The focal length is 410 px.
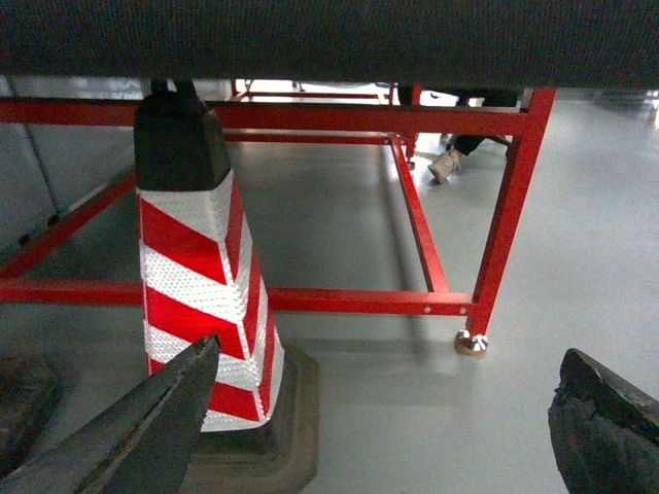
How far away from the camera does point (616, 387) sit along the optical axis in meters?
0.079

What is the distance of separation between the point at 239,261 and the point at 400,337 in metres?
0.552

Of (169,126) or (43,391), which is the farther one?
(43,391)

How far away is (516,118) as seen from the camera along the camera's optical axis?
0.693 meters

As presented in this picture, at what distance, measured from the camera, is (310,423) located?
2.571 ft

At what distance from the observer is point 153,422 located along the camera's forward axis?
73 mm

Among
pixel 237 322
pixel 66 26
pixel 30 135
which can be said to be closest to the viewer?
pixel 66 26

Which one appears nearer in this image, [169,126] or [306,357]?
[169,126]

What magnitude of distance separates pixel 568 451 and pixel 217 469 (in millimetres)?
738

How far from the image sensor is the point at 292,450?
73.6 cm

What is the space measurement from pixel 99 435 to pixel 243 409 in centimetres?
64.9

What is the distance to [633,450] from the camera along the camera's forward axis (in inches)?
2.85

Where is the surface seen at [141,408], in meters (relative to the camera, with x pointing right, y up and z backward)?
(-0.036, -0.028, -0.075)

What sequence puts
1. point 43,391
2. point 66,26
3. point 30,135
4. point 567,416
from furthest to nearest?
point 30,135, point 43,391, point 66,26, point 567,416

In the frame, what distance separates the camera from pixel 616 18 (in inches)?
4.88

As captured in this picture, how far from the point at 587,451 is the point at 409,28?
125 mm

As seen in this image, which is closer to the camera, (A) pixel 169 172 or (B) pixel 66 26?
(B) pixel 66 26

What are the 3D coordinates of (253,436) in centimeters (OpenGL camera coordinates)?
(-14.1, -30.9, -69.9)

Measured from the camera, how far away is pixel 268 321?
73.4 cm

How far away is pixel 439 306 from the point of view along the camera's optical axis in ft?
3.024

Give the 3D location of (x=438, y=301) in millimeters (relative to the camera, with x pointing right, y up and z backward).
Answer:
(226, -102, -924)

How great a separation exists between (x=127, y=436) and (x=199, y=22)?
0.118m
